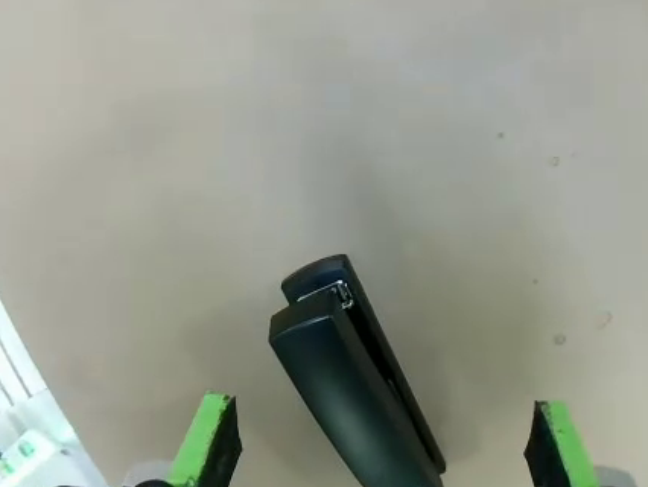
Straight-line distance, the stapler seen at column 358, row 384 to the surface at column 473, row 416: 3.2 in.
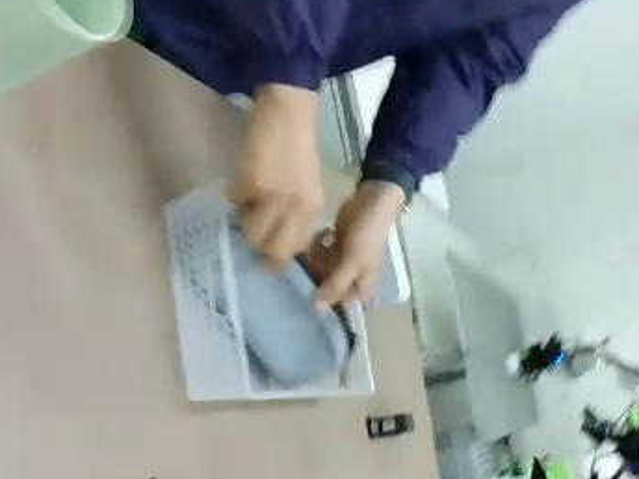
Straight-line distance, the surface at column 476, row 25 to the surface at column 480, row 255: 120.2 in.
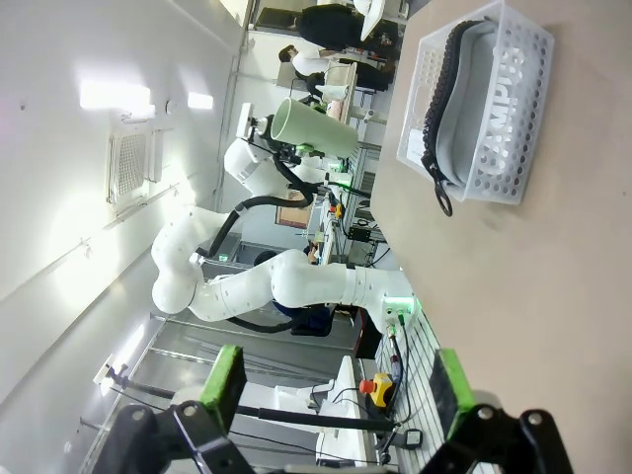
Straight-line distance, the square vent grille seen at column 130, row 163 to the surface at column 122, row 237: 26.9 in.
